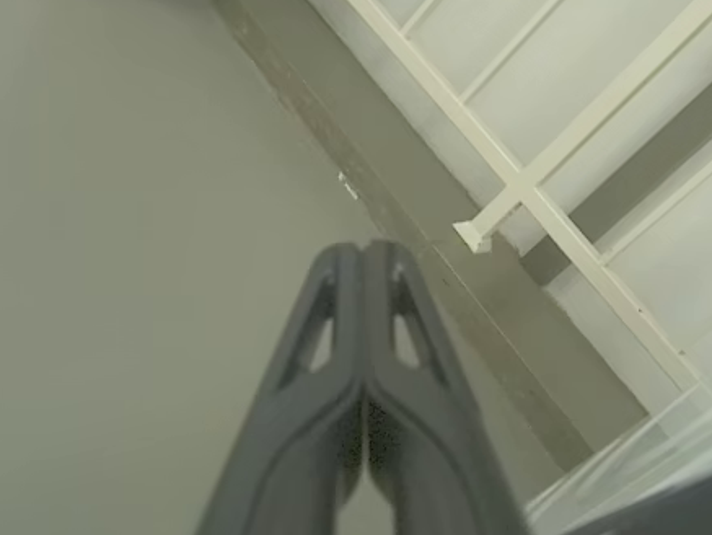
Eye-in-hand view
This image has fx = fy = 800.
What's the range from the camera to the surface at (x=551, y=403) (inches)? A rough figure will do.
50 in
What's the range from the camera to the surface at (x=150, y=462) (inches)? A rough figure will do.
34 in
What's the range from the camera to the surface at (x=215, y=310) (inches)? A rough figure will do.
41 in
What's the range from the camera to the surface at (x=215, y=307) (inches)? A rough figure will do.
42 in
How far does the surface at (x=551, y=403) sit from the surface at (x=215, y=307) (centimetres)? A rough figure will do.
54 cm
